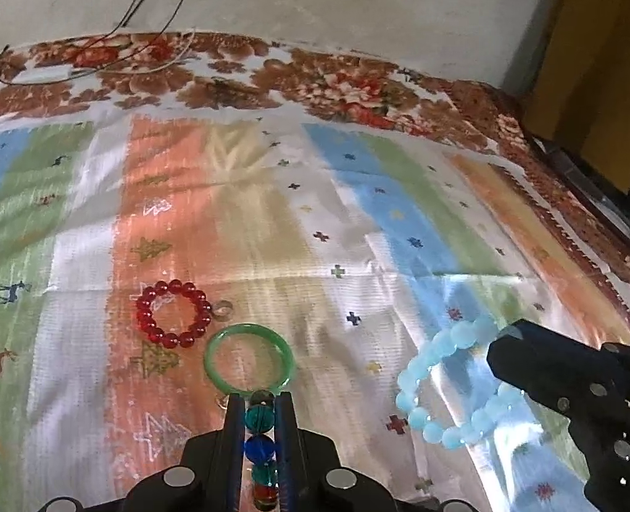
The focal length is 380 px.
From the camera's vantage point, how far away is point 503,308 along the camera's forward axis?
466 mm

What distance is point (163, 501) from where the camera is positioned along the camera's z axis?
5.9 cm

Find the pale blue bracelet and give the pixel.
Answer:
(450,385)

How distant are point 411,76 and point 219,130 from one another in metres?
0.723

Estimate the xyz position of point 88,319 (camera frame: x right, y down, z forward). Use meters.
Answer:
(-0.195, 0.050, 0.283)

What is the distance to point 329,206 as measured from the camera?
1.634 ft

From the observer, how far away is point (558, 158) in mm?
1037

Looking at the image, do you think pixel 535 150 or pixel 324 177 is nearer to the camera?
pixel 324 177

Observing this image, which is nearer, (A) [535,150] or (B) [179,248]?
(B) [179,248]

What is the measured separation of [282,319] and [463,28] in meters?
1.195

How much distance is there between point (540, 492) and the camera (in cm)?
26.9

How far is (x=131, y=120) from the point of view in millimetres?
560

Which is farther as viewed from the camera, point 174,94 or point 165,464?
point 174,94

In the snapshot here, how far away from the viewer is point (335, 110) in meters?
0.797

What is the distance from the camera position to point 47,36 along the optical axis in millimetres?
680

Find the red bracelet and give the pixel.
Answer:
[171, 314]

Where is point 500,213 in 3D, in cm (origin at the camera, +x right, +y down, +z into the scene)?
(36.9, -9.4, 68.8)

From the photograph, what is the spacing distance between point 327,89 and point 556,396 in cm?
87.6

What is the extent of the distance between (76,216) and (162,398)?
251 millimetres
